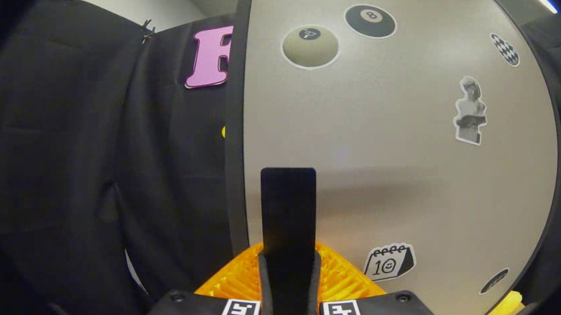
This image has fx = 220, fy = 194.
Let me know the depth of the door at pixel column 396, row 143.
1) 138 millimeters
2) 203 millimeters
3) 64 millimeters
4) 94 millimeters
1)
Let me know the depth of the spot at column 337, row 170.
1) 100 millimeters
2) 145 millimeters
2)
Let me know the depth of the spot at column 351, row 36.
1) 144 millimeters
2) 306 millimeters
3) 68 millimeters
1)
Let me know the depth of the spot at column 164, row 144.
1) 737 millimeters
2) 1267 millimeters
1)
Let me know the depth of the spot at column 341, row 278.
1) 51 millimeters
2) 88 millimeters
2)
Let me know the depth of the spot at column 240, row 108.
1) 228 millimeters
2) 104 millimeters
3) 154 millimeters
3)
